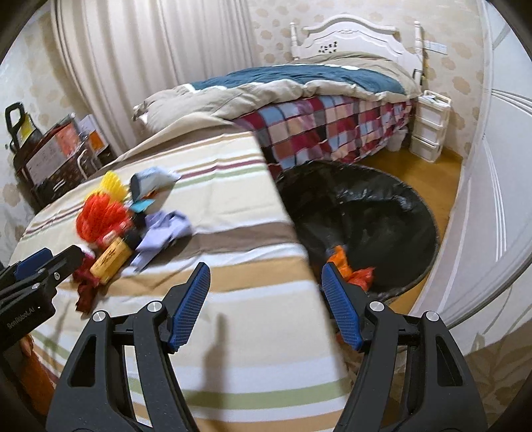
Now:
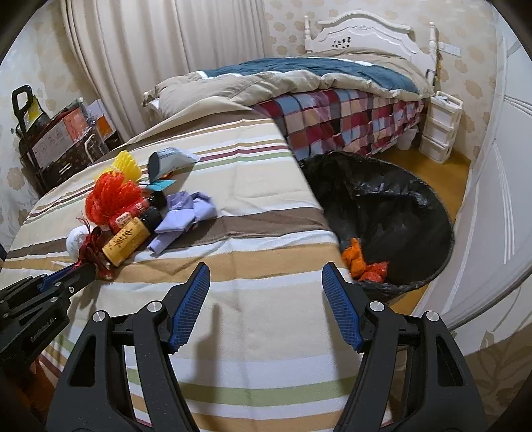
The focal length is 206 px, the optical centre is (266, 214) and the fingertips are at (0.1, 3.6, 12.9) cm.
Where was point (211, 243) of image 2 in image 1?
[186, 259]
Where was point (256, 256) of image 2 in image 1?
[225, 271]
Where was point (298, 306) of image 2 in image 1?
[271, 317]
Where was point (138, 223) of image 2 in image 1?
[121, 243]
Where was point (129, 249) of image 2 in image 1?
[114, 267]
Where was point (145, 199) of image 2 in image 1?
[129, 218]
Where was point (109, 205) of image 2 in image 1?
[97, 225]
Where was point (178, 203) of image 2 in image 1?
[156, 222]
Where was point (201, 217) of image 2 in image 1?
[177, 235]
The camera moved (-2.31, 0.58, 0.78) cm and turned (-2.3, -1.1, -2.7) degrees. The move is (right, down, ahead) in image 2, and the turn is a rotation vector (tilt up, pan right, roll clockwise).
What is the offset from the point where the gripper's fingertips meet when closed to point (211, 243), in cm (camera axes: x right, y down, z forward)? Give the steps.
In image 1: (186, 259)
Lens distortion: too large to triangulate
Estimated depth ≈ 16.1 cm
Right of the camera ≈ -4.5 cm
Down from the camera ≈ 2.4 cm
From the fingertips = (right, down, depth) - fingertips = (-4.5, 2.4, 16.1) - (0.1, 3.6, 12.9) = (-4.6, -1.2, 3.2) cm
Would the fingertips close on that exact spot? no
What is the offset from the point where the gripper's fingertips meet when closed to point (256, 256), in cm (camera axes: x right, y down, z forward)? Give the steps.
In image 1: (225, 271)
Lens distortion: small
With the camera's turn undone = (225, 271) rotated by (2.3, 1.1, 2.7) degrees = (227, 260)
Parallax in x = 227 - 256 = -29 px
Pixels from centre = 227 - 266 = -39 px
Depth = (focal length × move right - pixels from centre × move ahead) / parallax = (206 × (-2.31) - (-39) × 0.78) / (-29) = (-475.86 - (-30.42)) / (-29) = -445.44 / (-29) = 15.4 cm
Right of the camera = (x - centre x) × depth / focal length = (256 - 266) × 15.4 / 206 = -0.7 cm
Down from the camera = (y - centre y) × depth / focal length = (256 - 214) × 15.4 / 206 = 3.1 cm
From the fingertips = (right, down, depth) - fingertips = (-0.7, 3.1, 15.4) - (0.1, 3.6, 12.9) = (-0.8, -0.5, 2.5) cm
Would the fingertips close on that exact spot? no
